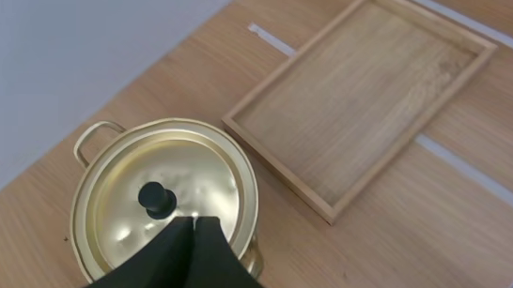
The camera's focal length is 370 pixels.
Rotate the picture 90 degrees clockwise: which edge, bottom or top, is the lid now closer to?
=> top
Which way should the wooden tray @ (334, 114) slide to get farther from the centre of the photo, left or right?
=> right
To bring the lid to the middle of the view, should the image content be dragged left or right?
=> right
